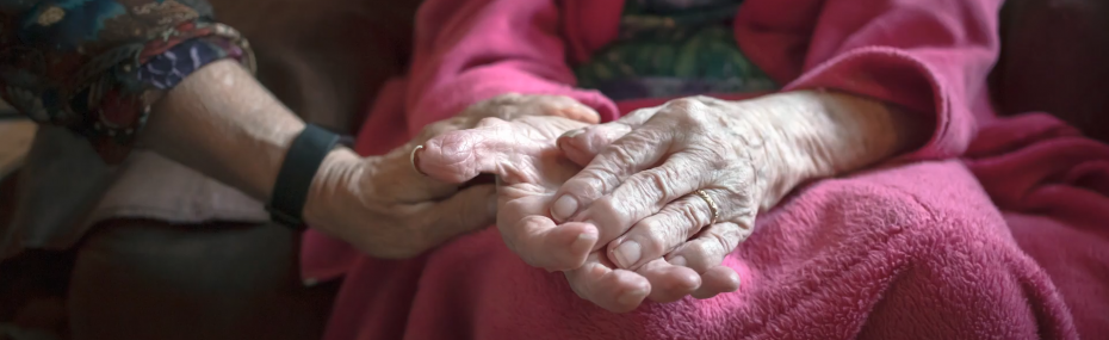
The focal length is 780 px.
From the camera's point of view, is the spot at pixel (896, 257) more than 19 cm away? yes
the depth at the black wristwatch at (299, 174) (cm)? 47.4 cm
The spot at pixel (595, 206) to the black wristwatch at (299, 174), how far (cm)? 21.9 cm
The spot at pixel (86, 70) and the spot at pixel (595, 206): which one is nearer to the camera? the spot at pixel (595, 206)
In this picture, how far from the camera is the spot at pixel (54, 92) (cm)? 45.5 cm
